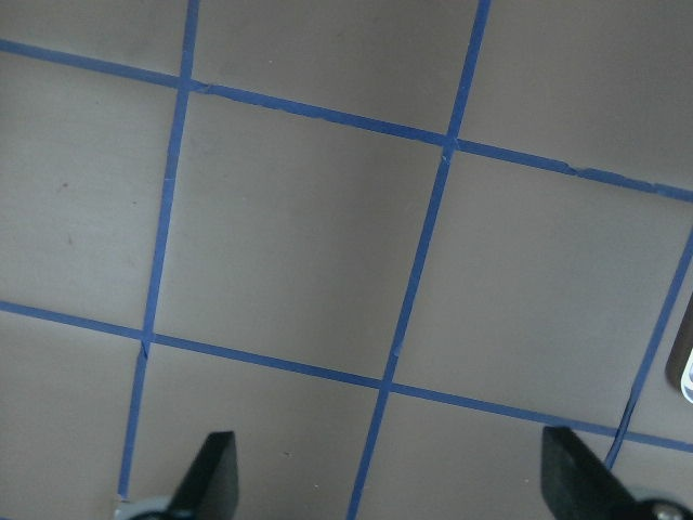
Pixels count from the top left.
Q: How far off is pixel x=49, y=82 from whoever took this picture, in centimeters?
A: The distance between the lens and pixel x=49, y=82 is 44.0 cm.
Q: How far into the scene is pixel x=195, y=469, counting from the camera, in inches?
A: From where the picture was taken, pixel x=195, y=469 is about 4.8 in away.
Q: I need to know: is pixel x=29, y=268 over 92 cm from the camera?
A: nope
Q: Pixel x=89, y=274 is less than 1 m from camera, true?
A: yep
